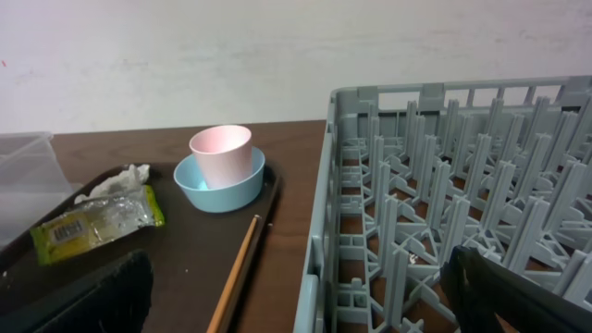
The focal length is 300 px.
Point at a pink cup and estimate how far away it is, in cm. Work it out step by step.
Pixel: (231, 162)
Edge pixels: (198, 164), (251, 146)
Size in pixels = √((251 − 198)² + (164 − 146)²) = 56 px
Physical size ≈ 6.5 cm
Depth = focal length × physical size / size in pixels = 300 × 6.5 / 56 = 34.8 cm
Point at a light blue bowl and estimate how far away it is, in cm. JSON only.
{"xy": [220, 200], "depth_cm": 36.0}
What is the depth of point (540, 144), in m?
0.29
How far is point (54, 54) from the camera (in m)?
0.60
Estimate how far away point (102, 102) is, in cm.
64.2
